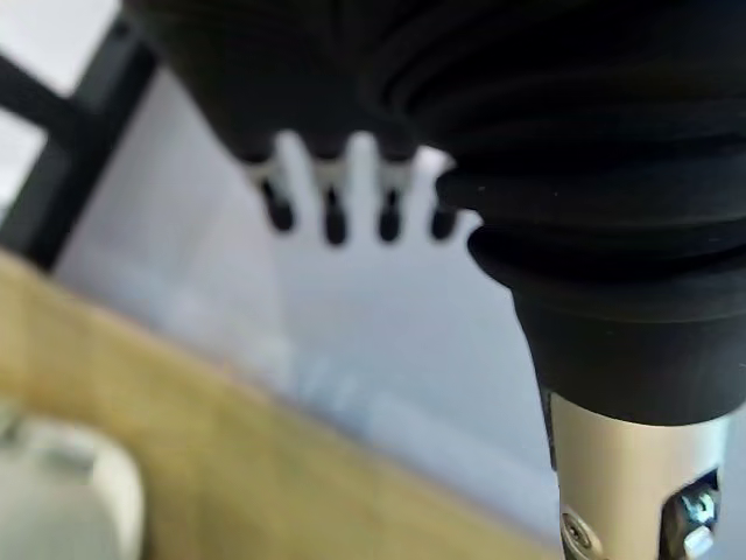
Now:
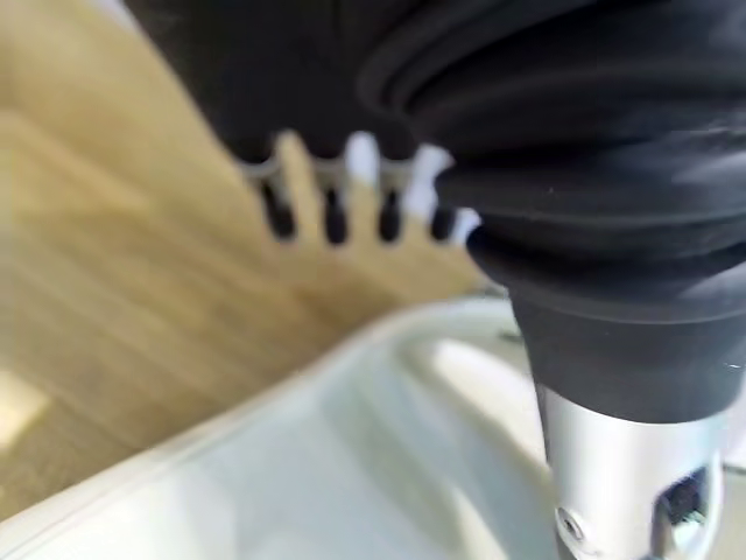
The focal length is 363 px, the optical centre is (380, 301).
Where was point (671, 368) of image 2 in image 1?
on the gripper
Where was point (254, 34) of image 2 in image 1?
on the gripper
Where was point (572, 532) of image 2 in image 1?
on the gripper
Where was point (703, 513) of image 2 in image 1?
moved
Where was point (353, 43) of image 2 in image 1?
on the gripper
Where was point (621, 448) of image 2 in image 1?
moved
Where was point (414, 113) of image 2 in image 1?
on the gripper
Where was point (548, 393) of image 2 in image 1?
on the gripper
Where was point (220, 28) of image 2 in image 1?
on the gripper
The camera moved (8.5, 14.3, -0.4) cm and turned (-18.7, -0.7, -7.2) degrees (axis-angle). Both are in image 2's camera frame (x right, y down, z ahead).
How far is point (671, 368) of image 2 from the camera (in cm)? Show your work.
Match in image 1: it moves with the camera, so can't triangulate
Estimated depth ≈ 6.4 cm
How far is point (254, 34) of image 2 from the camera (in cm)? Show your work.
Match in image 1: it moves with the camera, so can't triangulate
Estimated depth ≈ 6.4 cm
